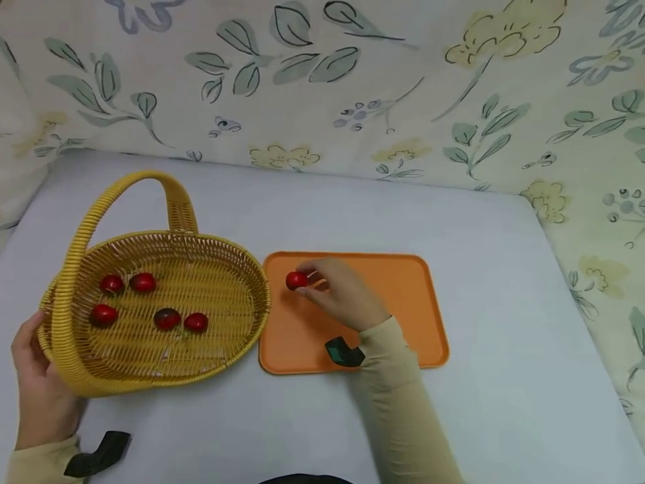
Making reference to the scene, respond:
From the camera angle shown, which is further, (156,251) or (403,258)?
(403,258)

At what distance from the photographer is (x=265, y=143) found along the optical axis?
1.850 ft

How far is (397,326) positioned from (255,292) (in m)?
0.232

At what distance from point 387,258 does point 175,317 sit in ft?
1.191

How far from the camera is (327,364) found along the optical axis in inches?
18.50

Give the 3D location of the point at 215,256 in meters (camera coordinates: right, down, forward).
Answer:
(-0.173, 0.027, 0.510)

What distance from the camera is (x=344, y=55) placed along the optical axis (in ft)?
1.357

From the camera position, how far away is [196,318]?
45.3 centimetres

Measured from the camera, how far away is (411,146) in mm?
589

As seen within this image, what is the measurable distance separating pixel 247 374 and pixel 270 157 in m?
0.420

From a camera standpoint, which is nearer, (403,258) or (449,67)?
(449,67)

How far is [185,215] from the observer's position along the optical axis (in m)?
0.432

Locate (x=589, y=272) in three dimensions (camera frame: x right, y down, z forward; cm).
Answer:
(49.5, 6.3, 57.3)

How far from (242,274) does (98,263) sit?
0.199 metres

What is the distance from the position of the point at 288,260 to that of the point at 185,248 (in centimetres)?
16.5

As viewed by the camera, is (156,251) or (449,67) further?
(156,251)

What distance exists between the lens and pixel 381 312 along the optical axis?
395 mm

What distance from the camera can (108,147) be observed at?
23.32 inches

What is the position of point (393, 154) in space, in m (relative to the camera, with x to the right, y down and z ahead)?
(0.138, -0.188, 0.606)

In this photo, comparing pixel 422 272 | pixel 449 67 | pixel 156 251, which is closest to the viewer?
pixel 449 67

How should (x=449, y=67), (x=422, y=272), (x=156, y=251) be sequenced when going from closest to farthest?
(x=449, y=67) < (x=156, y=251) < (x=422, y=272)

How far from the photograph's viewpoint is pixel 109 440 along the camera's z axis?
14.33 inches

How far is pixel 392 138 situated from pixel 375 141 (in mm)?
30
